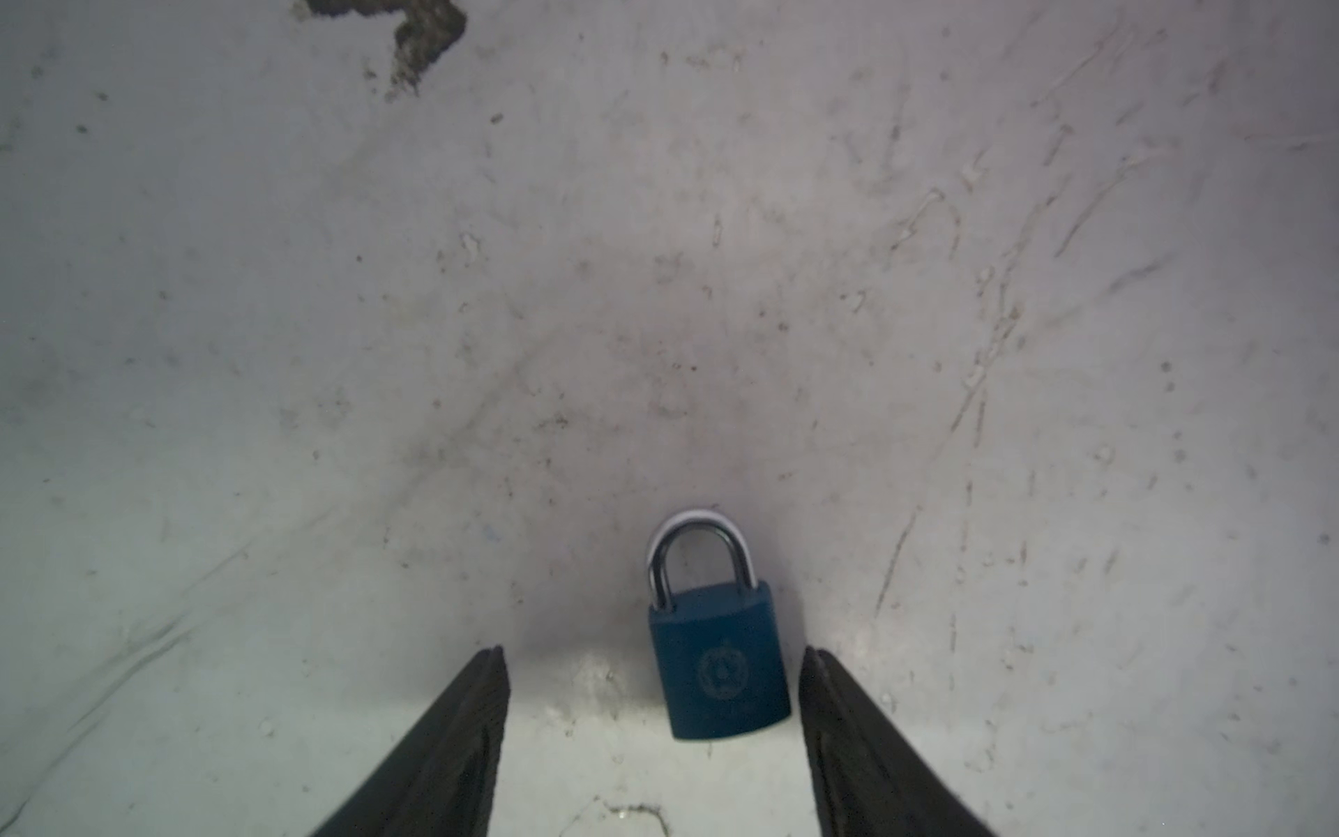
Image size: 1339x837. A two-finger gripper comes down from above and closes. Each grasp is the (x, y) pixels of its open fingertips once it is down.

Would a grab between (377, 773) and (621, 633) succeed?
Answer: No

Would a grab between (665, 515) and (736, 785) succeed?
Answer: Yes

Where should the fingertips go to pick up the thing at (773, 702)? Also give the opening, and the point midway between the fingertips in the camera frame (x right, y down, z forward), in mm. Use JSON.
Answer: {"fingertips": [[607, 672], [833, 628]], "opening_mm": 48, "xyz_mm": [13, 46, 98]}

